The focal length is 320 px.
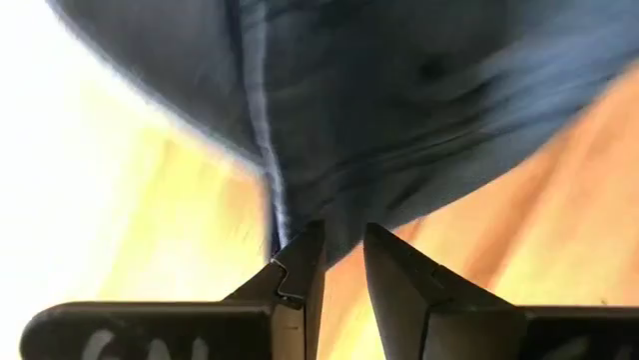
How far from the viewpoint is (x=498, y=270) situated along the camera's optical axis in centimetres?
14.8

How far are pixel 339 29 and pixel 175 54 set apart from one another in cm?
6.8

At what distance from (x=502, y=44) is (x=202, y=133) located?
133mm

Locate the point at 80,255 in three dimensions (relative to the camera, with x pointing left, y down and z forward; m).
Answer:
(0.107, 0.032, 0.141)

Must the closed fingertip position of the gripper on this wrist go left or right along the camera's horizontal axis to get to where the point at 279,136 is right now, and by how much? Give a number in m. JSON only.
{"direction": "left", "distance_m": 0.028}

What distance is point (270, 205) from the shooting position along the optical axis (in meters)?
0.14

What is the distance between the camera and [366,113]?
139mm

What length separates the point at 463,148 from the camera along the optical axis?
14.3 centimetres

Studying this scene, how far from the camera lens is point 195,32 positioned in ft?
0.43

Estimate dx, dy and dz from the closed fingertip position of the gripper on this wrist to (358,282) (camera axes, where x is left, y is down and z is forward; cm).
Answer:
(-0.7, 2.6, 3.7)

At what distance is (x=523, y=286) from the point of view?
14.9 centimetres

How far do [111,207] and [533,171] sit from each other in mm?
189

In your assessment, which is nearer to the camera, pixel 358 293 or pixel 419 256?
pixel 419 256

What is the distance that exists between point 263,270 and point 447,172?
103 millimetres

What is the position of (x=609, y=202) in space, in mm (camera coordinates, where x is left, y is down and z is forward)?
(-133, 9, 148)

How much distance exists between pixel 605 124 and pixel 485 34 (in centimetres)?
7.1

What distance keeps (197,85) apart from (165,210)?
0.06 metres

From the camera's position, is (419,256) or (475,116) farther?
(475,116)

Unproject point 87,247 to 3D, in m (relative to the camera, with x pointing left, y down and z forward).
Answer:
(0.104, 0.028, 0.141)

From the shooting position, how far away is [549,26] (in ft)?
0.45

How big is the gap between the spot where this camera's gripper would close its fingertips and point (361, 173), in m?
0.04

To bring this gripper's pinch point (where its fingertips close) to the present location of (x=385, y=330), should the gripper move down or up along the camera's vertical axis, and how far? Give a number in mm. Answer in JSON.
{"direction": "down", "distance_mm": 19}

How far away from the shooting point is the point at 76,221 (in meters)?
0.14

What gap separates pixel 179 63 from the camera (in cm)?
13.2

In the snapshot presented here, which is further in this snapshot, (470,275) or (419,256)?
(470,275)
